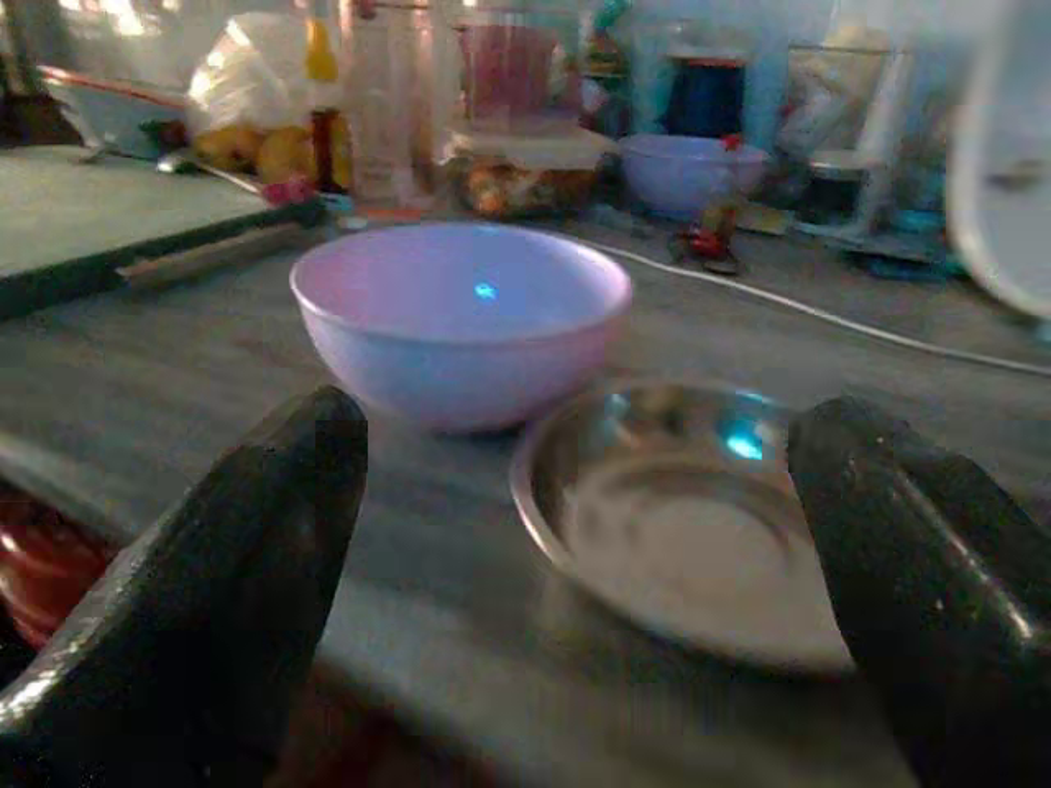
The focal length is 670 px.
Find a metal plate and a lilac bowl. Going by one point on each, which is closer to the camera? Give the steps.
Metal plate: pixel (692, 516), depth ≈ 23.8 cm
Lilac bowl: pixel (460, 320), depth ≈ 36.3 cm
Comparison: 23.8 < 36.3
Answer: metal plate
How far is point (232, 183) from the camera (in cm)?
61.4
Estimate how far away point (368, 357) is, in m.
0.251
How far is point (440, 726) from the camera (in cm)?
17.6
